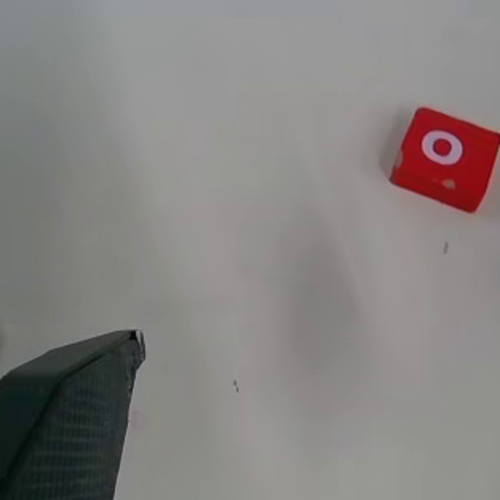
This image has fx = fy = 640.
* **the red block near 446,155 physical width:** 30 mm
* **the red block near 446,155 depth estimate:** 207 mm
